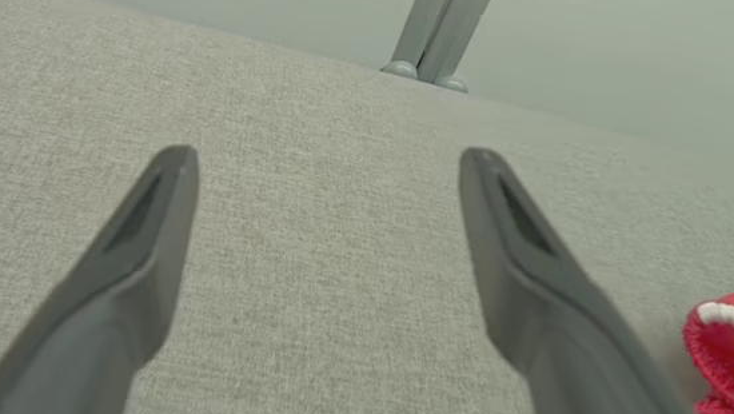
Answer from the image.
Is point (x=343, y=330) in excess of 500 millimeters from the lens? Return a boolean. False
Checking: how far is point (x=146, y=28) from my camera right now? 349 millimeters.
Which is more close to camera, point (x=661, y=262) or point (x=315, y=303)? Point (x=315, y=303).
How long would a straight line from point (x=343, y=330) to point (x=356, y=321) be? 7 millimeters.
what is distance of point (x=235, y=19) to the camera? 653 millimeters.
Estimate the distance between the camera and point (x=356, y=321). 231 millimeters.
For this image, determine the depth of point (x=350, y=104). 346 millimeters.
